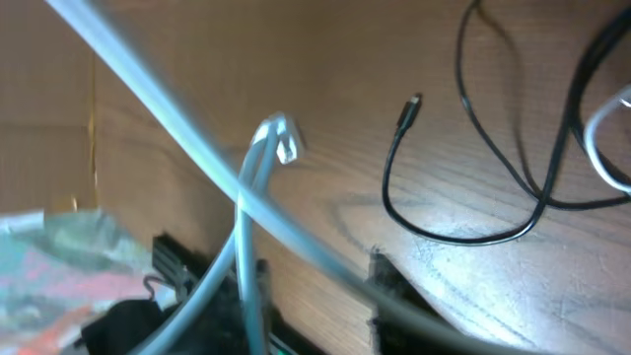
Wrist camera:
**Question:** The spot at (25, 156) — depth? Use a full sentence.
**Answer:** The image puts the spot at (25, 156) at a depth of 680 millimeters.

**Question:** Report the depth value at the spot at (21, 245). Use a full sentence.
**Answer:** The image puts the spot at (21, 245) at a depth of 722 millimeters.

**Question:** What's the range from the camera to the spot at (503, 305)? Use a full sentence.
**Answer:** The distance between the camera and the spot at (503, 305) comes out to 235 millimeters.

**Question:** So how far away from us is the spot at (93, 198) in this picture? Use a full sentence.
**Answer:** The z-distance from the camera to the spot at (93, 198) is 798 millimeters.

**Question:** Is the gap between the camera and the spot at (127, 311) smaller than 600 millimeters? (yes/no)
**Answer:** yes

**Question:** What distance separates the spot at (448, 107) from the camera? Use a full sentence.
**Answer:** The estimated depth of the spot at (448, 107) from the camera is 247 millimeters.

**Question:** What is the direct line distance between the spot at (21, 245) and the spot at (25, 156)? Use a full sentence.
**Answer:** A straight line from the spot at (21, 245) to the spot at (25, 156) would be 209 millimeters long.

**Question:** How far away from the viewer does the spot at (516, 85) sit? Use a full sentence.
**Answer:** The distance from the camera to the spot at (516, 85) is 217 millimeters.

